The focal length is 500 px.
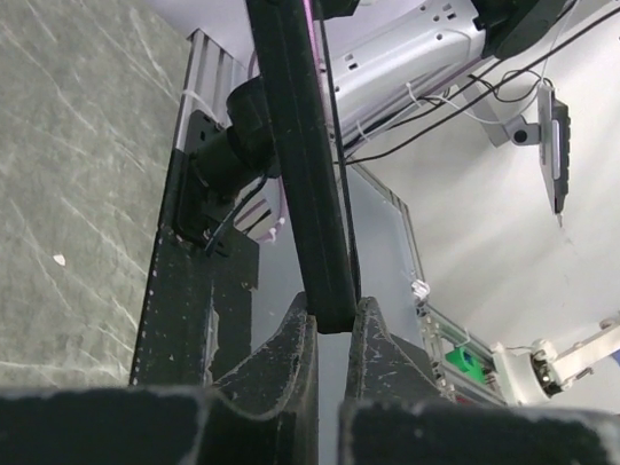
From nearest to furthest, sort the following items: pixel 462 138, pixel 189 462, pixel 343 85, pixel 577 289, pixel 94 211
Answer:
1. pixel 189 462
2. pixel 94 211
3. pixel 343 85
4. pixel 462 138
5. pixel 577 289

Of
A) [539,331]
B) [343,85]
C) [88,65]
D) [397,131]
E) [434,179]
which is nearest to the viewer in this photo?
[343,85]

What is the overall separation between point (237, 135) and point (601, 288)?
1.80 m

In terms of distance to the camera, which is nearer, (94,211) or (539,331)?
(94,211)

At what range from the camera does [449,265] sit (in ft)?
5.12

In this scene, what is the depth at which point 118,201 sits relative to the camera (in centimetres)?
46.9

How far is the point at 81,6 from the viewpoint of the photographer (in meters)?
0.57

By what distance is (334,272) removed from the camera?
0.401 feet

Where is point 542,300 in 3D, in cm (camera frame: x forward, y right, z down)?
(183.6, 90.8, 26.6)

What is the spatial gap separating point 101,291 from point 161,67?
1.094 ft

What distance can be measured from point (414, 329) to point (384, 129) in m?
0.35

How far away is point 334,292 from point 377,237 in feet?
2.54

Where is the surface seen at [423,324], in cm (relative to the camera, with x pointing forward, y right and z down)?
(85.6, 20.2, 16.3)

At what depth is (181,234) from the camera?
503 millimetres

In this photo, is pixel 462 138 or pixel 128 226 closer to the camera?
pixel 128 226

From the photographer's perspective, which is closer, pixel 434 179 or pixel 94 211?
pixel 94 211

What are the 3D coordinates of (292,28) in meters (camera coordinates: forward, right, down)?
(0.105, -0.003, -0.043)

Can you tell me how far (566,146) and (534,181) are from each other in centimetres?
69.5

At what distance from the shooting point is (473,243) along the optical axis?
1.49 metres

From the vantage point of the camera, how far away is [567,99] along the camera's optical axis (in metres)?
1.06

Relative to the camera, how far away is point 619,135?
117.5 cm

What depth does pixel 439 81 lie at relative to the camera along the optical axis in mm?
797

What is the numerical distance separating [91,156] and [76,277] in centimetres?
12.8
